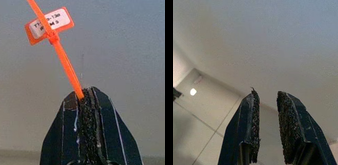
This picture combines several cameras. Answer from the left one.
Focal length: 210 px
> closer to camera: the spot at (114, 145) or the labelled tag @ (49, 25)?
the spot at (114, 145)
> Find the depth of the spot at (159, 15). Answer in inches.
11 inches
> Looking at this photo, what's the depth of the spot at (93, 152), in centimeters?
7 centimeters
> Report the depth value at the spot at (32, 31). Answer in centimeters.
12 centimeters
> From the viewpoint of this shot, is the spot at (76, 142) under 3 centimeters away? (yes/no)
no
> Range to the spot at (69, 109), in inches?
3 inches
